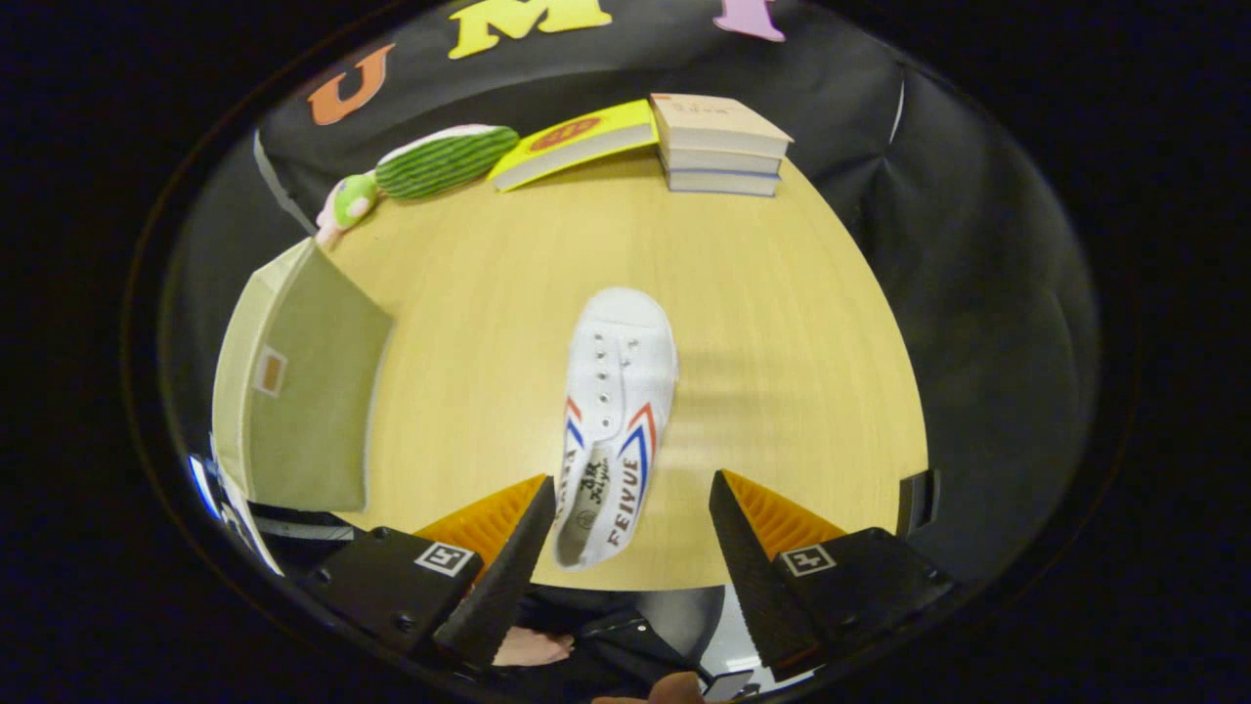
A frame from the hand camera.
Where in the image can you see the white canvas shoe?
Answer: [614, 411]
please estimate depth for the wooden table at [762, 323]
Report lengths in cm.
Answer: ~29.9 centimetres
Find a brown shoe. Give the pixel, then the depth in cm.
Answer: not in this picture
